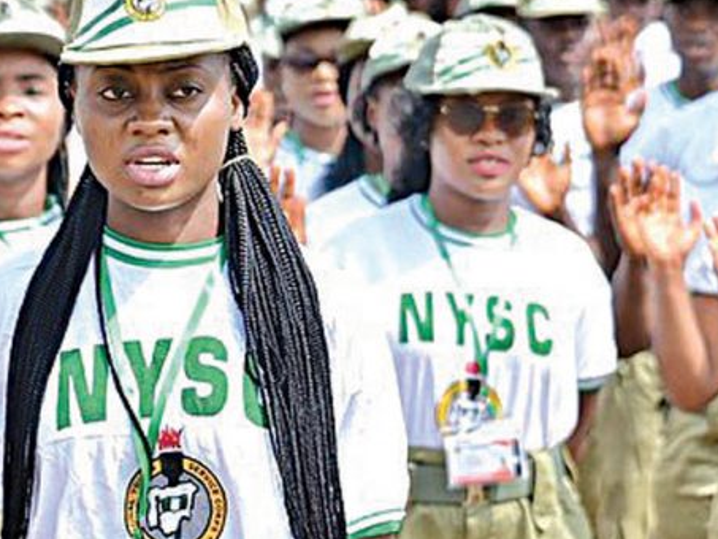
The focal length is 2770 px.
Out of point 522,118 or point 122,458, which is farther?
point 522,118

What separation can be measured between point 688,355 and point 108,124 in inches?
124

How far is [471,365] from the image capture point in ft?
23.9

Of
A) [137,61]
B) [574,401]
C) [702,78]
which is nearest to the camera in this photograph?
[137,61]

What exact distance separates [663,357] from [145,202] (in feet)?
10.1

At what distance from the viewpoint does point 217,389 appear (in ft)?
15.4

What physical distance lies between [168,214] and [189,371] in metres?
0.29

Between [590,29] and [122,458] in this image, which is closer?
[122,458]

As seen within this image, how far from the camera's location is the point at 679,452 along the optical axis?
950 cm

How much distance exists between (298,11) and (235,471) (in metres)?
7.03

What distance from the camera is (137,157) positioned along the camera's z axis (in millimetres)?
4681

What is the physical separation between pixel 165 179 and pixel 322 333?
398 mm

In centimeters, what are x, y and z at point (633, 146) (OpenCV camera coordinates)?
(107, -48, 1086)

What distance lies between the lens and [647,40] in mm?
13989

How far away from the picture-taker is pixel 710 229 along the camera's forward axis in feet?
22.6

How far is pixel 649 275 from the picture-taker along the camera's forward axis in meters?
7.84

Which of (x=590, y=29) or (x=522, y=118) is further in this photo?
(x=590, y=29)

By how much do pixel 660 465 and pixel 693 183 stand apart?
1.06m

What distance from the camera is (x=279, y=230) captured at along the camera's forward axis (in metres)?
4.90

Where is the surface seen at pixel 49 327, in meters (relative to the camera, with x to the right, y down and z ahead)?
(-0.53, 0.10, 4.72)

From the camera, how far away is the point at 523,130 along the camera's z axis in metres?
7.57

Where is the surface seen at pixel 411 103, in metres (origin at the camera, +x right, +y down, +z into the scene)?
(0.15, -0.46, 7.78)

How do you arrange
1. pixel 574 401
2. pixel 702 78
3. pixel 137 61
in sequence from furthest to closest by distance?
pixel 702 78 → pixel 574 401 → pixel 137 61
